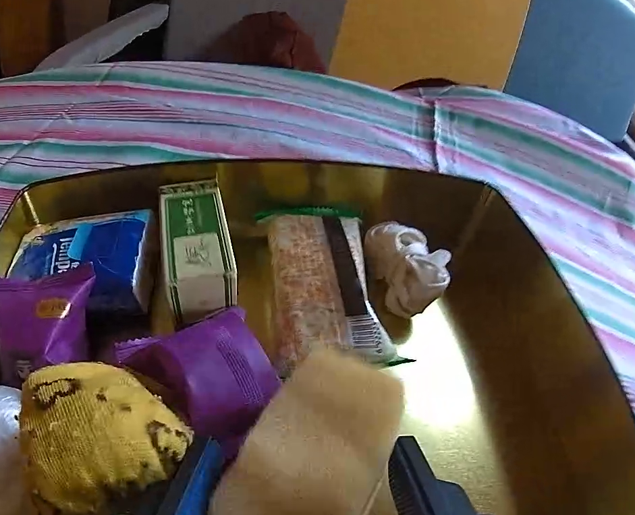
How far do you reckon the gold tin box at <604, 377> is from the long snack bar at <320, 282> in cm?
14.4 centimeters
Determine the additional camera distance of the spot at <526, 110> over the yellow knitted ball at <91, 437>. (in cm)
38.3 centimeters
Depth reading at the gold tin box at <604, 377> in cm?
15.7 centimeters
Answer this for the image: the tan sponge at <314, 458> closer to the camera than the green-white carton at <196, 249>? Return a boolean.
True
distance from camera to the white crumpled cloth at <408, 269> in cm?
20.4 centimeters
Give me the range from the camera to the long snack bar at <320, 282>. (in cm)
18.4 centimeters
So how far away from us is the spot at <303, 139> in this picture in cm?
34.0 centimeters
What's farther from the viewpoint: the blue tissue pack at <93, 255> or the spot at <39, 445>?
The blue tissue pack at <93, 255>
